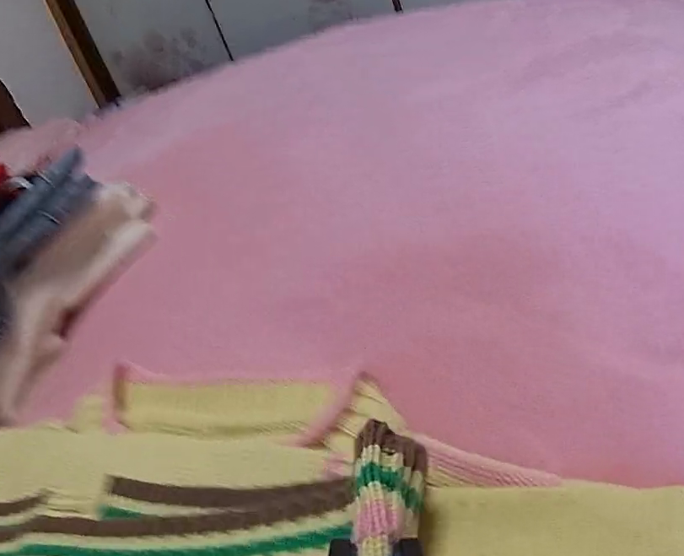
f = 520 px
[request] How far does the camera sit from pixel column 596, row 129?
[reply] around 34.1 cm
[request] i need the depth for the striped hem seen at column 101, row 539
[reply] around 17.0 cm
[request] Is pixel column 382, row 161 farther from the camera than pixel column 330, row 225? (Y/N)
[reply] Y
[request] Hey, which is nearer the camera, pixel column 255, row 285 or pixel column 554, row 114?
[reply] pixel column 255, row 285
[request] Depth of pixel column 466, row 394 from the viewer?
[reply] around 18.5 cm
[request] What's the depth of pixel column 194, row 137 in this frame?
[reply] around 71.1 cm
